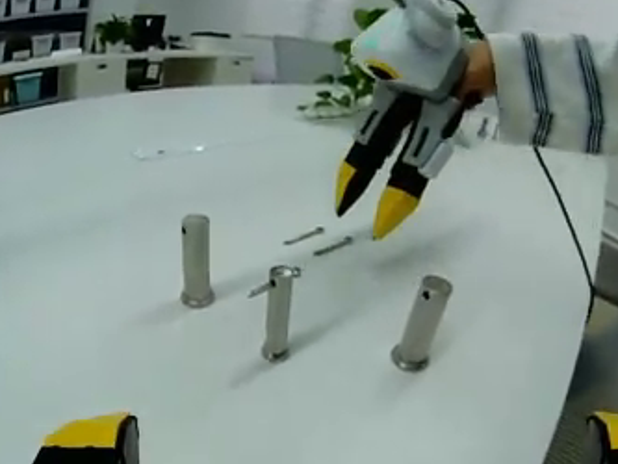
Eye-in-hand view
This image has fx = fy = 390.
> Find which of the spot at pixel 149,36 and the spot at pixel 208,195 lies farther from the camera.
The spot at pixel 149,36
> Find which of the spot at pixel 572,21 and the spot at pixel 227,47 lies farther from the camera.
The spot at pixel 227,47
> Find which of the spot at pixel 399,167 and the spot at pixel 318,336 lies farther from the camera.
The spot at pixel 399,167
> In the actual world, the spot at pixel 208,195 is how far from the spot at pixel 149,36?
369.0 cm
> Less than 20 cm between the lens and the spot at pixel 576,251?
No
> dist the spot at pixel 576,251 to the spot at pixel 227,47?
400.6 cm
